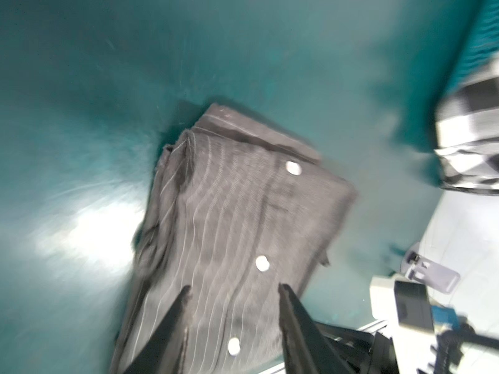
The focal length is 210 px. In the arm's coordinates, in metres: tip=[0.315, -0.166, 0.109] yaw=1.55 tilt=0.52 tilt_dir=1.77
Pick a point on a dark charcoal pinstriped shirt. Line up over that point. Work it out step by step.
Dark charcoal pinstriped shirt: at (248, 208)
Going straight down, the gripper lands at: (182, 219)
Gap right in the image ≈ 0.059 m
Gap up in the image ≈ -0.006 m (measured parallel to the ground, though from here the point appears above the landing spot)
Image right, in the arm's axes = (cos(yaw), sin(yaw)) = (cos(1.55), sin(1.55)) = (0.021, 1.000)
Image up, in the arm's axes = (-sin(yaw), cos(yaw)) = (-1.000, 0.021)
Move = gap right · image right + gap up · image up = 0.059 · (0.021, 1.000) + (-0.006) · (-1.000, 0.021) = (0.007, 0.059) m
Target = tip + move = (0.315, -0.166) + (0.007, 0.059) = (0.322, -0.107) m
Distance to move = √(0.007² + 0.059²) = 0.059 m
Already lined up (within 0.02 m)? 0.059 ≥ 0.02, so no
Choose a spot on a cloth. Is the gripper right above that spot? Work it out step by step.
Cloth: at (479, 144)
Going straight down, the gripper lands at: (182, 219)
Gap right in the image ≈ 0.423 m
Gap up in the image ≈ 0.024 m
Image right, in the arm's axes = (cos(yaw), sin(yaw)) = (cos(1.55), sin(1.55)) = (0.021, 1.000)
Image up, in the arm's axes = (-sin(yaw), cos(yaw)) = (-1.000, 0.021)
Move = gap right · image right + gap up · image up = 0.423 · (0.021, 1.000) + 0.024 · (-1.000, 0.021) = (-0.015, 0.424) m
Target = tip + move = (0.315, -0.166) + (-0.015, 0.424) = (0.300, 0.258) m
Distance to move = √((-0.015)² + 0.424²) = 0.424 m
Lined up (within 0.02 m)? 0.424 ≥ 0.02, so no
